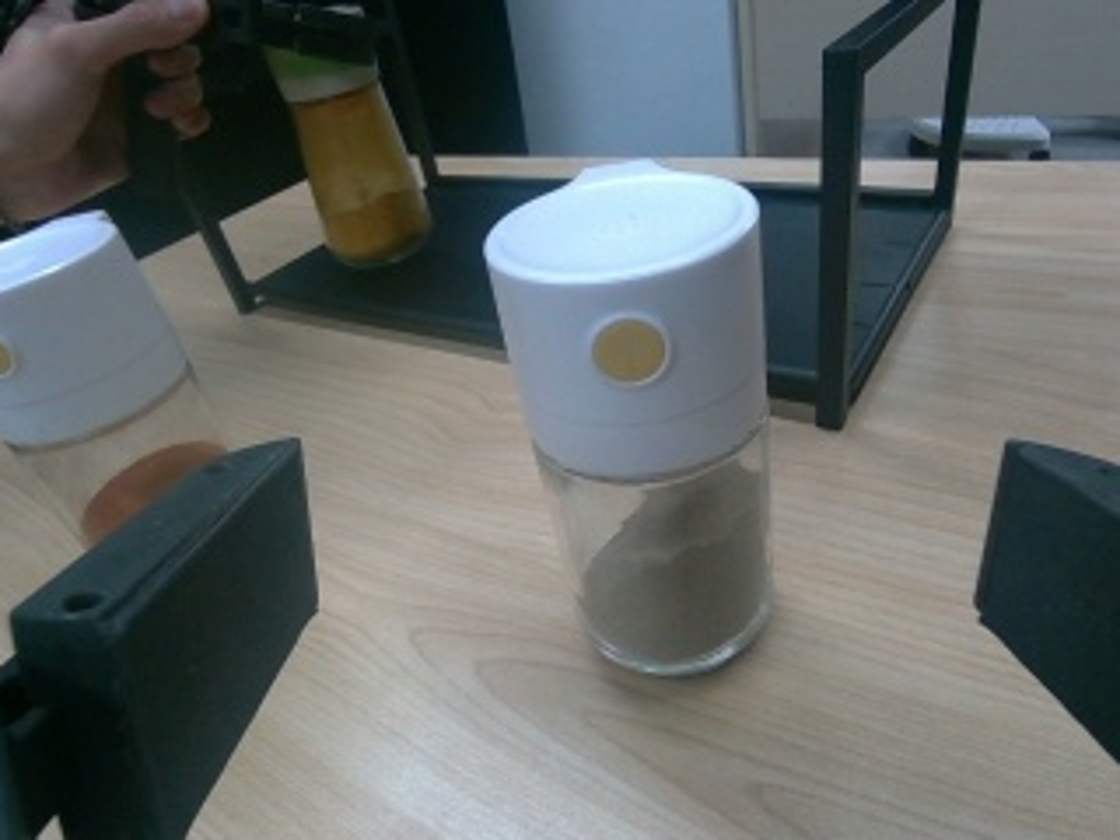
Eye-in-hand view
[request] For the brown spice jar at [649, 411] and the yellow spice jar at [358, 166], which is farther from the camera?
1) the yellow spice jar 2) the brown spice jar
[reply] 1)
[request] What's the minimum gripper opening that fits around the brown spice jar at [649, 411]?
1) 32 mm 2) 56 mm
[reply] 2)
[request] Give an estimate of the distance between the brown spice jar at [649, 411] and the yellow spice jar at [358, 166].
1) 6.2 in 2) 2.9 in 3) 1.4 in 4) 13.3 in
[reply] 4)
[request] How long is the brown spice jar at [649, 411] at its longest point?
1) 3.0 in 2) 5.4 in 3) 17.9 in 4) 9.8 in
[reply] 2)
